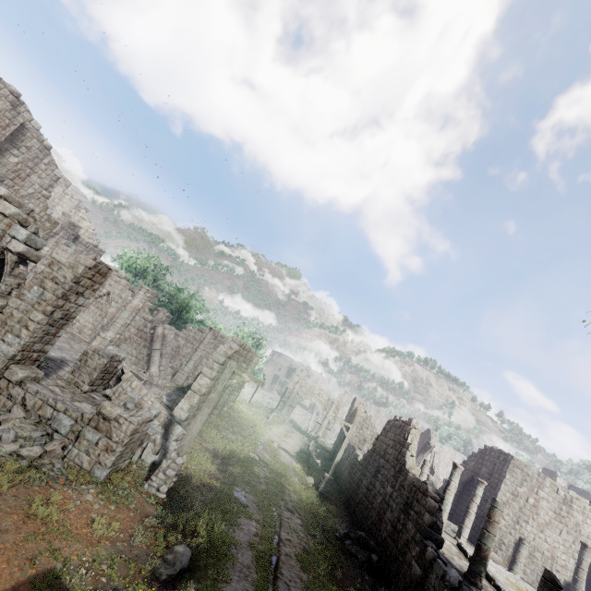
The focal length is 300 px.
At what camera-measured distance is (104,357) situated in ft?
47.0

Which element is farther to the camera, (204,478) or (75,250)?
(75,250)

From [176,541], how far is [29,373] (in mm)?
7136

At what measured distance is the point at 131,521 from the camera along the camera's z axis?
7953 millimetres

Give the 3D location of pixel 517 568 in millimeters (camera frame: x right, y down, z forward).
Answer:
(13481, 16564, 17938)

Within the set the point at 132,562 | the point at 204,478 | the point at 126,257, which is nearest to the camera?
the point at 132,562

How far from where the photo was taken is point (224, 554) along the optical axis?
28.1 ft

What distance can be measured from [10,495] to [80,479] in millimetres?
1718

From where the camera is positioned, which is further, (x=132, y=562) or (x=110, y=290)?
(x=110, y=290)

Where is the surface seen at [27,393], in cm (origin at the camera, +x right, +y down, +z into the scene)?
(-858, 315, 945)

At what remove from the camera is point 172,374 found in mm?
28109

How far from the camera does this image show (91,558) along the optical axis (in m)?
6.30

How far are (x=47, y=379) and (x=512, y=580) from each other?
2491 cm

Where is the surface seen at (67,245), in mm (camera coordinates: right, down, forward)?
(-19944, -4409, 25891)

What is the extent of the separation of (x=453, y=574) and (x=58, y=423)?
1352 centimetres

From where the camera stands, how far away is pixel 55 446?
8578 millimetres

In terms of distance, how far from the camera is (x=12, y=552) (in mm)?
5535

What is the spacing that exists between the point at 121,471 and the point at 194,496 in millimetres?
2699

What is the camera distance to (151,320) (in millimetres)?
24469

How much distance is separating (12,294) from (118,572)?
32.7ft

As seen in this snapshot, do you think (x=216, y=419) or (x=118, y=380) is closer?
(x=118, y=380)

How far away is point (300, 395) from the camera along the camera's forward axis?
41.6m

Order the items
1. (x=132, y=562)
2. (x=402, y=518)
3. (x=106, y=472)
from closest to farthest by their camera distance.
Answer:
(x=132, y=562) < (x=106, y=472) < (x=402, y=518)
